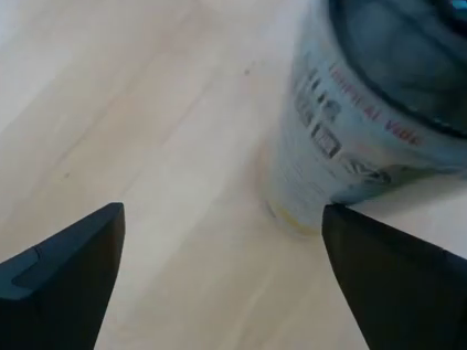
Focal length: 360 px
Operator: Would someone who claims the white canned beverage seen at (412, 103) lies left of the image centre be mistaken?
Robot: yes
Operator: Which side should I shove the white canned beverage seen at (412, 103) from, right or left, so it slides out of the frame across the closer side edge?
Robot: left
